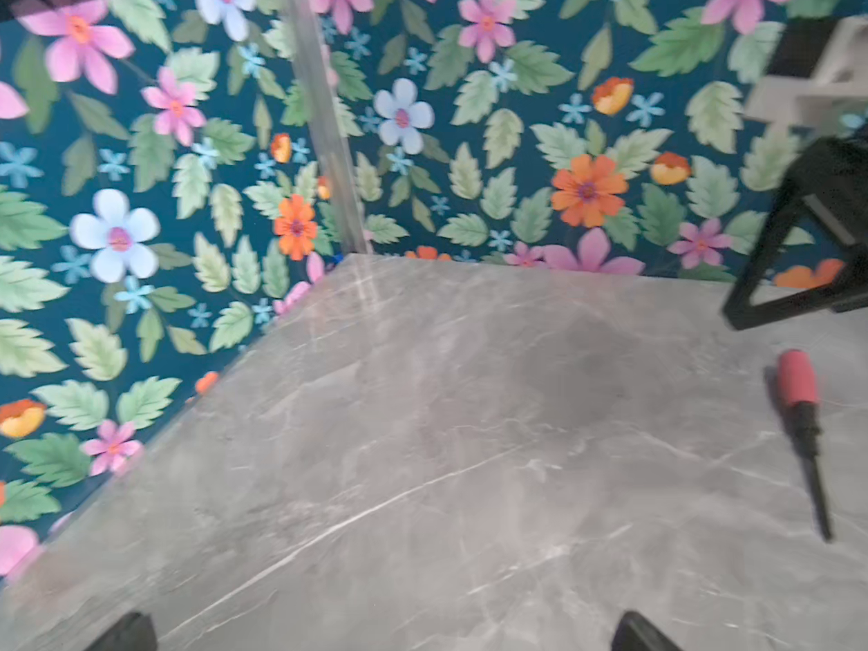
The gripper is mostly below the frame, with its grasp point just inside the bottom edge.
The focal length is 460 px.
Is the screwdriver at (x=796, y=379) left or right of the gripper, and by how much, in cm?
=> right: 33.3 centimetres
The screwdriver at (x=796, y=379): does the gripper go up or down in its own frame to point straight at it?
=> down
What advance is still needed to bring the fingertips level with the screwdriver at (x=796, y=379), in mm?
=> about 274 millimetres
